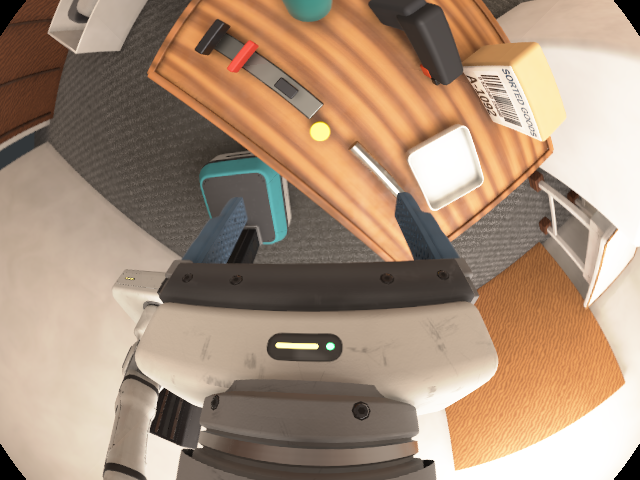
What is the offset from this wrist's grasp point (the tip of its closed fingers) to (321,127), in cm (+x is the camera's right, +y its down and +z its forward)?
(0.3, -15.1, 16.6)

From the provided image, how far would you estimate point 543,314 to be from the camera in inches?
45.81

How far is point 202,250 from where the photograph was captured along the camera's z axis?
108mm

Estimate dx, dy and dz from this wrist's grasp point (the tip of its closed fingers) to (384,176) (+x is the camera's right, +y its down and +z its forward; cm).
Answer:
(11.0, -8.3, 20.6)

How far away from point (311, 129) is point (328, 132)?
1.07 inches

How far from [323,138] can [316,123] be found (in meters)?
0.027

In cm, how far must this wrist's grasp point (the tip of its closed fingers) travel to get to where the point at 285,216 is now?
107.7

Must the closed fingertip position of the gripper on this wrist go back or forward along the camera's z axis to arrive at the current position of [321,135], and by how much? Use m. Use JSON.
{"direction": "forward", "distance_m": 0.174}

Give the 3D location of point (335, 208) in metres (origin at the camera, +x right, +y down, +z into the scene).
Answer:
(0.029, -0.059, 0.428)

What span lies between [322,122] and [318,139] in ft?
0.094

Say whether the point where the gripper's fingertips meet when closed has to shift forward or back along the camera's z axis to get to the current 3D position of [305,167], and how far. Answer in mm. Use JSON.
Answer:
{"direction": "forward", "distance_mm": 223}

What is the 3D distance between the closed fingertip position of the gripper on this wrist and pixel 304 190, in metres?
0.252

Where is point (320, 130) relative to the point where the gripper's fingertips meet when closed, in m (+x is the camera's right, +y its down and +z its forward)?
(0.001, -0.147, 0.169)

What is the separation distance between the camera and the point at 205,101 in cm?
30.7

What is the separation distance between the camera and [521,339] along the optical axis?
1229 mm

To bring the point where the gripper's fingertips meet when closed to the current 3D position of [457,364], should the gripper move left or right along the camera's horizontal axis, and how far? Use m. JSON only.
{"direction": "right", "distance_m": 0.035}

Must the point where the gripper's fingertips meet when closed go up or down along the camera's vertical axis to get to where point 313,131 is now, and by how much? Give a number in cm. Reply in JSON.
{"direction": "up", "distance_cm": 14.5}

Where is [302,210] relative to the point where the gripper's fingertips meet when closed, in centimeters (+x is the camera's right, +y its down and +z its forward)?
(-10.8, -15.8, 124.8)

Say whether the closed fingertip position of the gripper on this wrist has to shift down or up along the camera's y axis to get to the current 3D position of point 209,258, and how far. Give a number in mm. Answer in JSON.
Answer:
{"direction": "down", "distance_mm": 35}

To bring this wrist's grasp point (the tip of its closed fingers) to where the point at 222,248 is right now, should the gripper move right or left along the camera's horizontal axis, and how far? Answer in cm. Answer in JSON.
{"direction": "left", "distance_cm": 5.7}
